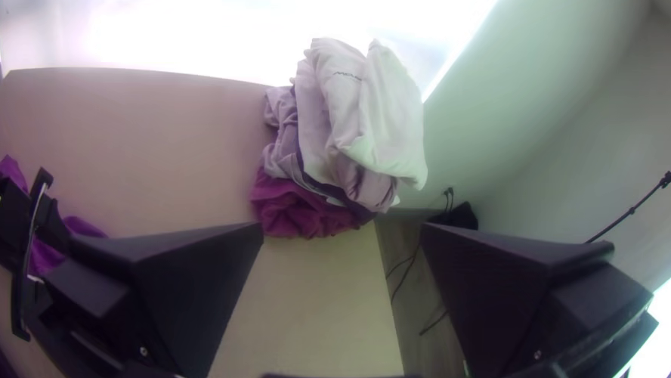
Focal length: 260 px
Looking through the camera, the spot at (394, 191) is about 40.0 cm away.
From the look of it, the spot at (384, 74) is 40.4 cm from the camera.
Depth-wise, the spot at (363, 206) exceeds the spot at (372, 193) by 6.2 cm.
The real-world distance between the spot at (384, 74) and the spot at (340, 165) is approximately 19.0 cm.
